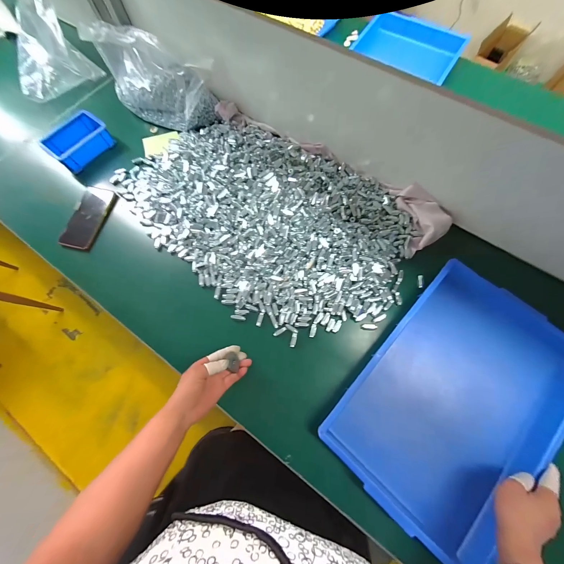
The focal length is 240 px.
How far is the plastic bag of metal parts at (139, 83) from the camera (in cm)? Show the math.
Edges: (78, 34), (217, 101)
True size across the view ≈ 40.4 cm
Apparent size = √((217 − 78)² + (101 − 34)²) = 154 px
Distance = focal length × true size / apparent size = 240 × 40.4 / 154 = 63.0 cm
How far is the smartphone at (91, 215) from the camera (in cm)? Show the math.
Edges: (104, 189), (71, 249)
True size across the view ≈ 16.7 cm
Apparent size = √((104 − 71)² + (249 − 189)²) = 68 px
Distance = focal length × true size / apparent size = 240 × 16.7 / 68 = 58.9 cm
